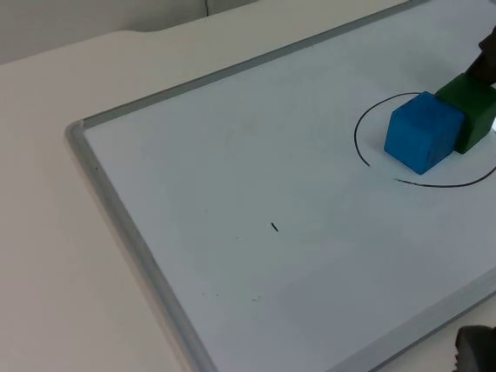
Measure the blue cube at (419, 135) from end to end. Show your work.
Physical span ~ 6.7 cm
Edge pixels: (404, 163), (440, 101)
Span in the image = sqrt((440 - 404)**2 + (163 - 101)**2) = 72 px
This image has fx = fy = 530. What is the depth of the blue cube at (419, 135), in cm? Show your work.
Depth = focal length * physical span / span in the image = 530 * 6.7 / 72 = 49.3 cm
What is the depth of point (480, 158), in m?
0.537
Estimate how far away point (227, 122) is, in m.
0.575
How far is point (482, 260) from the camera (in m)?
0.459
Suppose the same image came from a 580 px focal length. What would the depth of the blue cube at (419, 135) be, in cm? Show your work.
Depth = focal length * physical span / span in the image = 580 * 6.7 / 72 = 54.0 cm
